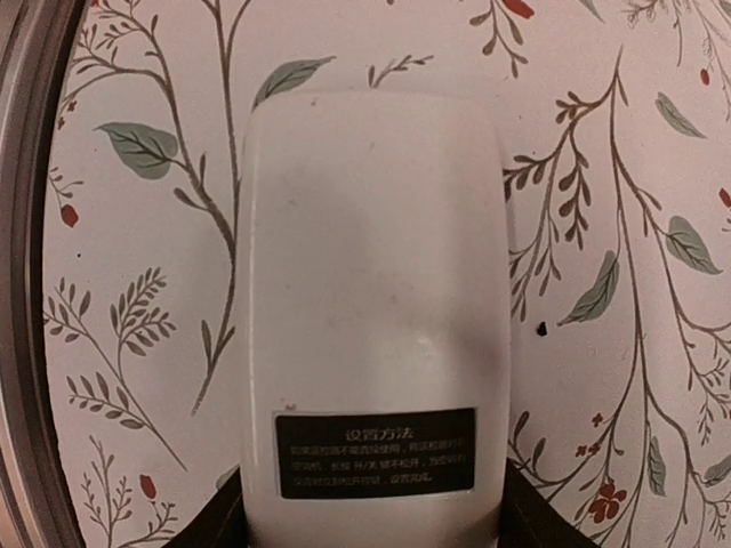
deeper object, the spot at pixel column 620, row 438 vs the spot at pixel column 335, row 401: The spot at pixel column 620, row 438
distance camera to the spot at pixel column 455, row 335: 7.2 centimeters
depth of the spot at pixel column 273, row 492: 6.5 centimeters
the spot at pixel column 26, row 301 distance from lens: 9.5 centimeters
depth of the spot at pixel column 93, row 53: 9.7 centimeters
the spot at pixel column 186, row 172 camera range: 9.6 centimeters
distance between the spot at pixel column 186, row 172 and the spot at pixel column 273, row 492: 8.2 centimeters
